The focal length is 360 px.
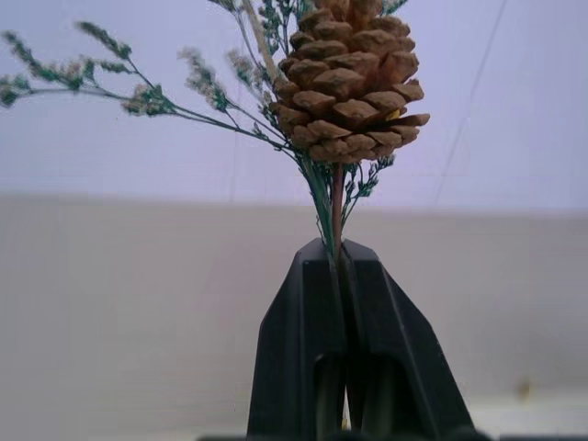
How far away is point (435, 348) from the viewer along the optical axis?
67 mm

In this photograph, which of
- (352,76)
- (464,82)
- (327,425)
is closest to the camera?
(327,425)

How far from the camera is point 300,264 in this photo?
0.083 metres

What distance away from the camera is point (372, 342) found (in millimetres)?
64

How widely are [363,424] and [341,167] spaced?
6.0 centimetres

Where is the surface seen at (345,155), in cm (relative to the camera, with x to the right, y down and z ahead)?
(1.3, -1.7, 9.2)

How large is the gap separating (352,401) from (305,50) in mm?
82

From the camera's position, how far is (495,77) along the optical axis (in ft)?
1.850

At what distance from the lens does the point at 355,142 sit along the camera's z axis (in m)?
0.089

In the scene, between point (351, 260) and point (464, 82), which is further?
point (464, 82)

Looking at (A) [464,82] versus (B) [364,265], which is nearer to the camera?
(B) [364,265]

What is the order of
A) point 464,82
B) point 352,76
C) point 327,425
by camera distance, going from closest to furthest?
point 327,425 < point 352,76 < point 464,82

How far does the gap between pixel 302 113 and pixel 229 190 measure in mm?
472

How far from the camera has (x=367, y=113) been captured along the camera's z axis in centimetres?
8.9

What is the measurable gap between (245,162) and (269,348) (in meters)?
0.486

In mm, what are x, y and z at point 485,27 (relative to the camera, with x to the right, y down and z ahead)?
(278, -284, 523)

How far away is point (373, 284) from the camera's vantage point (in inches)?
2.93

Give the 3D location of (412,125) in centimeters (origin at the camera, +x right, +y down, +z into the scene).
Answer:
(3.1, -2.5, 9.5)

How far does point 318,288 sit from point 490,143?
25.79 inches

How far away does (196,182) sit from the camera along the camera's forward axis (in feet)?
1.762

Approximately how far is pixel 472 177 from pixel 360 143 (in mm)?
639

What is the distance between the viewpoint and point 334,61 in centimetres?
8.9

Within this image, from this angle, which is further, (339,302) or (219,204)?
(219,204)
